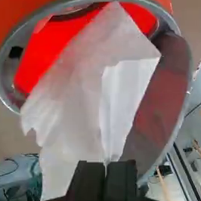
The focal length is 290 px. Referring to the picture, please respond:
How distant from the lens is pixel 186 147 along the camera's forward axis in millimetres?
3142

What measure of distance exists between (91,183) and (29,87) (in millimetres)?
172

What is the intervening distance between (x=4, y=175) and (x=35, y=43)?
7.465ft

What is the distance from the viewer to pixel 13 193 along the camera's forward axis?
2.598 metres

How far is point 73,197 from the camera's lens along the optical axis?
0.114 m

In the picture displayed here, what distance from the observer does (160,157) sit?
19.9cm

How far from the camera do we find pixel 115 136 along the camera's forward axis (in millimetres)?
160

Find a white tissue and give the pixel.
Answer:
(89, 97)

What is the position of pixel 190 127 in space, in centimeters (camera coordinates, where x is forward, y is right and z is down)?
(279.8, 87.9, 26.1)

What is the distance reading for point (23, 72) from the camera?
261 millimetres

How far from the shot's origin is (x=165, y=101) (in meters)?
0.221

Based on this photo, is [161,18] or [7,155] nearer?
[161,18]

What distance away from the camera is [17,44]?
219mm

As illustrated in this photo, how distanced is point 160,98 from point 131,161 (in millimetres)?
99

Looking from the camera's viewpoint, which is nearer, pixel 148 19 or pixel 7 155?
pixel 148 19

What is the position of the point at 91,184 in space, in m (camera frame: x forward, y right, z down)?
(0.122, -0.003, 0.034)

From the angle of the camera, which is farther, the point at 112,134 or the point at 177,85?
the point at 177,85

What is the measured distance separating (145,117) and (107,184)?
123 mm
